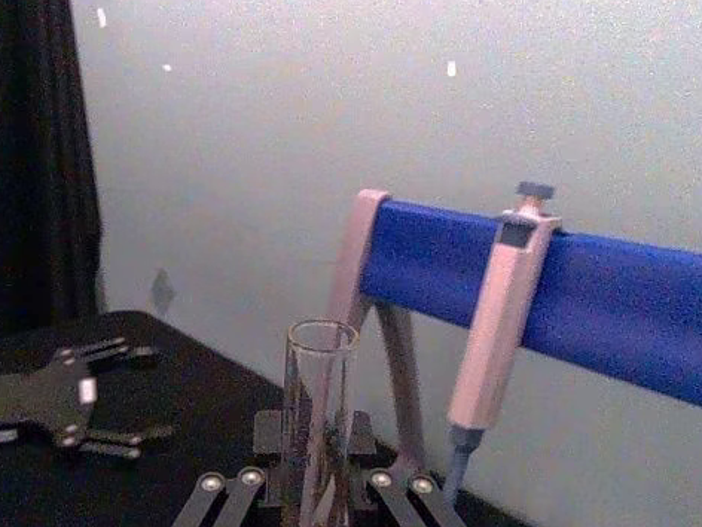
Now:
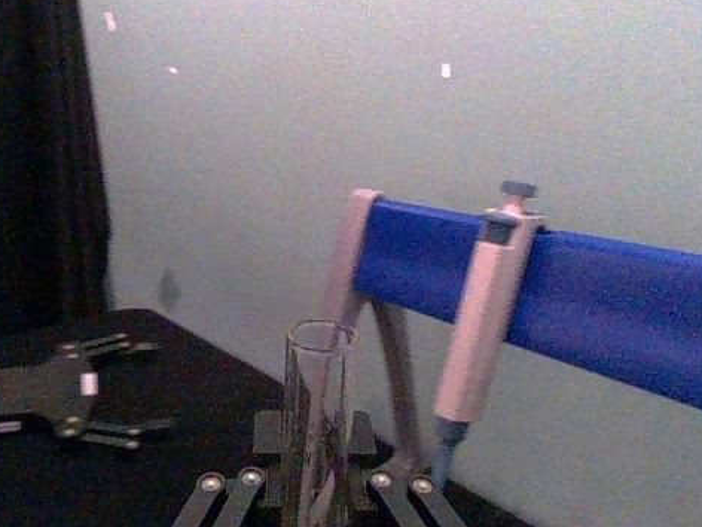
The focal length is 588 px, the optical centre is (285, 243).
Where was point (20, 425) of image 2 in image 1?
[15, 434]
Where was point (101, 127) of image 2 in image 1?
[93, 126]
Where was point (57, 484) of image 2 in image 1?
[55, 494]
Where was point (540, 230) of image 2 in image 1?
[556, 232]
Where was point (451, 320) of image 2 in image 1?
[464, 324]
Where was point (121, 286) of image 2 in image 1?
[112, 288]
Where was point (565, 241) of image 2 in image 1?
[584, 244]
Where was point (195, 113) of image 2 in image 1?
[190, 112]
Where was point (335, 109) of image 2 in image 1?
[335, 107]
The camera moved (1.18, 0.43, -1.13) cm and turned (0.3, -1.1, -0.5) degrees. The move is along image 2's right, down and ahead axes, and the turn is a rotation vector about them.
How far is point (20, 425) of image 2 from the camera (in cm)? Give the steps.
In image 1: (15, 434)
Lens distortion: small
With the camera's turn undone = (15, 434) rotated by (-0.3, 1.1, 0.5) degrees = (26, 433)
Parallax in y = 433 - 425 = 8 px, too small to triangulate
Estimated depth: about 39.8 cm
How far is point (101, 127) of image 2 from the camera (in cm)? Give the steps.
In image 1: (93, 126)
Lens distortion: small
With the camera's turn undone = (93, 126) rotated by (-0.3, 1.1, 0.5) degrees = (107, 128)
Parallax in x = 107 - 101 = 6 px, too small to triangulate
Estimated depth: about 98.4 cm
